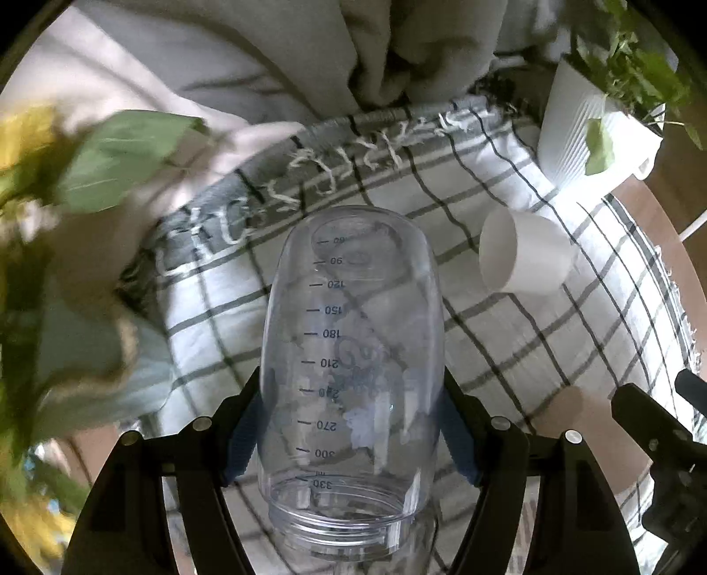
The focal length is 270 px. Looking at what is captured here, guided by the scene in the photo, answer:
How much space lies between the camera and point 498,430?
6.8 cm

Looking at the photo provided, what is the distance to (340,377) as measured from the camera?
83mm

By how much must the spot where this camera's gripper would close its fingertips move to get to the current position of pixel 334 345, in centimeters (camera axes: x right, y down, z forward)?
(-0.5, -2.0, -4.4)

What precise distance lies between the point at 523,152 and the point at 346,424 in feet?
1.21

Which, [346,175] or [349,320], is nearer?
[349,320]

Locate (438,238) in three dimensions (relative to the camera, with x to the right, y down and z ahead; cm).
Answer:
(7.9, -5.6, 23.3)

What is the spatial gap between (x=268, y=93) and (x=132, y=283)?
248mm

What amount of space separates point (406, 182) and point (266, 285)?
0.562 feet

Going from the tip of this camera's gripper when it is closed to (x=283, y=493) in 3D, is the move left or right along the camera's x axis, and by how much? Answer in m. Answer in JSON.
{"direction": "left", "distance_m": 0.022}

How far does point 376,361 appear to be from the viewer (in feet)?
0.28

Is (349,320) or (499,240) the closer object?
(349,320)

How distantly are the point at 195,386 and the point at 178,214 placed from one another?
165mm

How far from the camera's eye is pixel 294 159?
23.1cm

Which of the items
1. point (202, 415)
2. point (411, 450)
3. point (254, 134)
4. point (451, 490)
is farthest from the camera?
point (254, 134)

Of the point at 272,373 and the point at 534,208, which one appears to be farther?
the point at 534,208

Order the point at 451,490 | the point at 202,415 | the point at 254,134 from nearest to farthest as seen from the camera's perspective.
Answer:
1. the point at 451,490
2. the point at 202,415
3. the point at 254,134

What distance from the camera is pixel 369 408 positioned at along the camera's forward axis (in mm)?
80

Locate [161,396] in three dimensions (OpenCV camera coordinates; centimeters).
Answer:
(-18.2, 9.3, 20.4)

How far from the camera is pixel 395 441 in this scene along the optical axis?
77 mm

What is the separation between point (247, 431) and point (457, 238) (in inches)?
8.88

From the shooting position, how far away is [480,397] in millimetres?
188

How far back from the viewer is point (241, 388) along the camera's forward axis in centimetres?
21.1

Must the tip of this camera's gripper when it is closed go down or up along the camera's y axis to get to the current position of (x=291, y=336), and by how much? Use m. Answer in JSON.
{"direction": "up", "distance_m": 0.022}

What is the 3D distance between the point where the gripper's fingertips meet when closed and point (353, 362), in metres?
0.05

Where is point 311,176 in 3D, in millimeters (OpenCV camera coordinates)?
(-38, -122, 247)

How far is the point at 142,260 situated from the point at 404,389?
0.28 m

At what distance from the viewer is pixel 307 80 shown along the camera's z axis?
175mm
